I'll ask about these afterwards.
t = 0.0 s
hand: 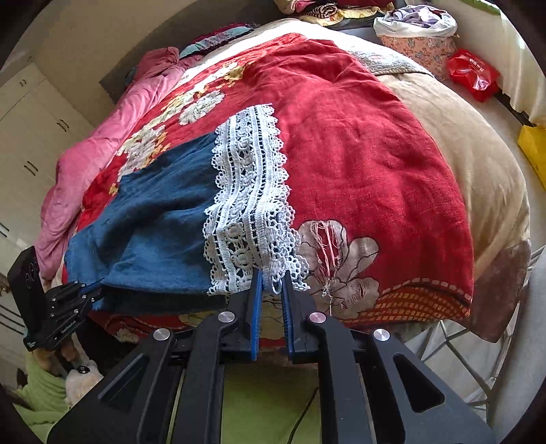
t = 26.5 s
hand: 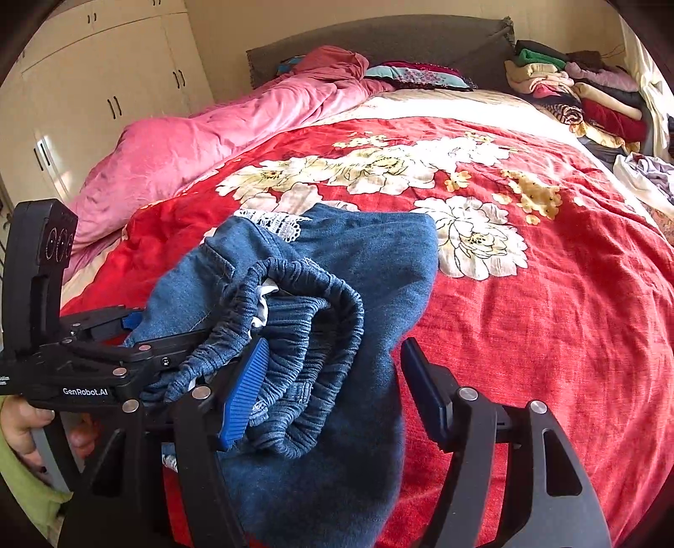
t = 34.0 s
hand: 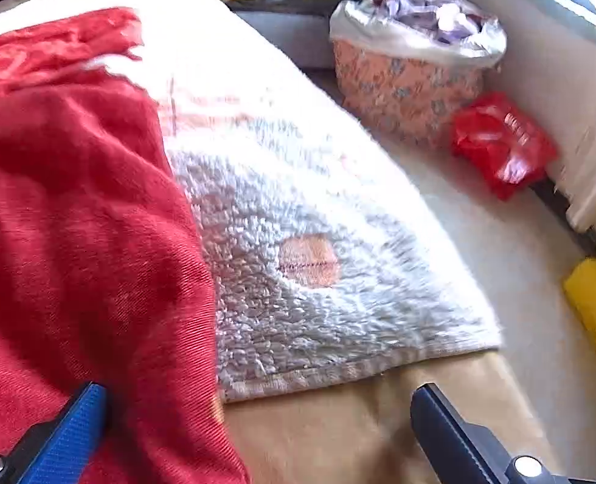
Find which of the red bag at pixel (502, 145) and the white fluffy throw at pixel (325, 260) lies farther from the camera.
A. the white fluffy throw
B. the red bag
B. the red bag
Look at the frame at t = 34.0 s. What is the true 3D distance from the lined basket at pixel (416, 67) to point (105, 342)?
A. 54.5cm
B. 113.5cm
B. 113.5cm
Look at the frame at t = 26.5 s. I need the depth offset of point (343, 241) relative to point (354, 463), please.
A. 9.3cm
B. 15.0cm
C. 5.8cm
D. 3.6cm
A. 9.3cm
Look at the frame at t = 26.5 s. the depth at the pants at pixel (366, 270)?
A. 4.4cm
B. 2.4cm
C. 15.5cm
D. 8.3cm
C. 15.5cm
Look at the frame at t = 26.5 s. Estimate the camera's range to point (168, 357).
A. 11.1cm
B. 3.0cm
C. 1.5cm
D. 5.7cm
A. 11.1cm
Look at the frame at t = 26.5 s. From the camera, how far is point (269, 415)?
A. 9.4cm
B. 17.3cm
A. 9.4cm
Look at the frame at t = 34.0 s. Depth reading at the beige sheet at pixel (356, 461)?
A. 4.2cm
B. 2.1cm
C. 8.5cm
C. 8.5cm
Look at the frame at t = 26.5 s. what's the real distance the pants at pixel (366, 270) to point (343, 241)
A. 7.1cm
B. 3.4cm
B. 3.4cm
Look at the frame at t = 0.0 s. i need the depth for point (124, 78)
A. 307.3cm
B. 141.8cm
B. 141.8cm
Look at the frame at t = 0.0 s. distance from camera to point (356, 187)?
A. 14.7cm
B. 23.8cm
A. 14.7cm
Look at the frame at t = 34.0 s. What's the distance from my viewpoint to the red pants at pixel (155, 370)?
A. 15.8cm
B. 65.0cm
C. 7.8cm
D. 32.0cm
C. 7.8cm
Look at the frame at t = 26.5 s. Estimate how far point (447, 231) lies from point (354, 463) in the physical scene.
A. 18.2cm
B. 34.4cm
A. 18.2cm
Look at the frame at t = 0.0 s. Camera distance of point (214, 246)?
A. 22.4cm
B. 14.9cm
B. 14.9cm
